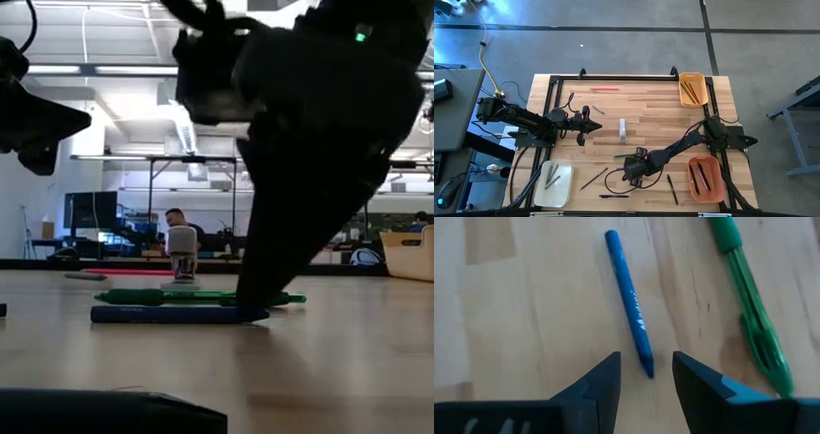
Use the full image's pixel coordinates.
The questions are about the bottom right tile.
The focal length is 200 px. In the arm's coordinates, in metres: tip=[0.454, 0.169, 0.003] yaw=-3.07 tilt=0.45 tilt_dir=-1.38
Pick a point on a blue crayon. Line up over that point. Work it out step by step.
Blue crayon: pixel (628, 302)
Spot straight below the gripper: (649, 358)
Offset right in the image: about -0.012 m
Offset up in the image: about 0.032 m
Image right, in the arm's axes = (cos(yaw), sin(yaw)) = (cos(-3.07), sin(-3.07)) = (-0.997, -0.072)
Image up, in the arm's axes = (-sin(yaw), cos(yaw)) = (0.072, -0.997)
Move = offset right * image right + offset up * image up = -0.012 * (-0.997, -0.072) + 0.032 * (0.072, -0.997) = (0.014, -0.031) m
Goal = tip + move = (0.454, 0.169) + (0.014, -0.031) = (0.468, 0.138) m
Distance to move = sqrt(0.014^2 + (-0.031)^2) = 0.034 m
Lined up already (within 0.02 m)? 0.034 >= 0.02, so no
